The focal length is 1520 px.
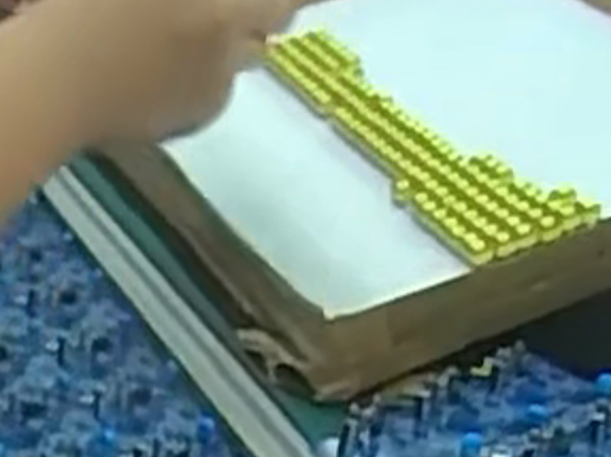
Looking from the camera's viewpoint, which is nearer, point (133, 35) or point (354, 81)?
point (133, 35)

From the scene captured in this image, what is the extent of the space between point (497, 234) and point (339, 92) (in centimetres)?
15.3

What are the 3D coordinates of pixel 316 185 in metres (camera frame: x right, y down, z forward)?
(0.005, -0.020, 0.719)

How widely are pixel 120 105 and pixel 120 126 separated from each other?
0.011m

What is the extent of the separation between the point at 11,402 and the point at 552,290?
0.704 ft

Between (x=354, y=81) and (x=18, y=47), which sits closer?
(x=18, y=47)

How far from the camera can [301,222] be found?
2.265 ft

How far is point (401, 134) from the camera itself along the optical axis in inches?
28.58

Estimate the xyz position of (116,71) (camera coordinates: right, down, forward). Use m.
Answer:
(-0.071, -0.059, 0.584)

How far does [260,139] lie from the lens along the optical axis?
2.456 ft

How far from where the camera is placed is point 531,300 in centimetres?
59.5

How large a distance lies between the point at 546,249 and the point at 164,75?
0.549 feet

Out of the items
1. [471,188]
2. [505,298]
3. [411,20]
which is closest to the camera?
[505,298]

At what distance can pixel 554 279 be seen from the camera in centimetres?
59.8

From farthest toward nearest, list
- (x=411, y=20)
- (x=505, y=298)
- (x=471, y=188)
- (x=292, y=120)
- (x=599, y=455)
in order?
(x=411, y=20)
(x=292, y=120)
(x=471, y=188)
(x=505, y=298)
(x=599, y=455)

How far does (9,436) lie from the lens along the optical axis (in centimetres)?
56.8

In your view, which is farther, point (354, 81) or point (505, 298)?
point (354, 81)

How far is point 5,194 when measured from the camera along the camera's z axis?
0.634m

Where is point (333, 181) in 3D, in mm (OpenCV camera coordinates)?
(13, -22, 719)

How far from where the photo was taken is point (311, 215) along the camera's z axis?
698 millimetres

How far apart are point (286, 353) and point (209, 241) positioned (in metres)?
0.098

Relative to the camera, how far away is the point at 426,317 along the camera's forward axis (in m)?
0.602

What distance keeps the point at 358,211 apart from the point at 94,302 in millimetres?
124
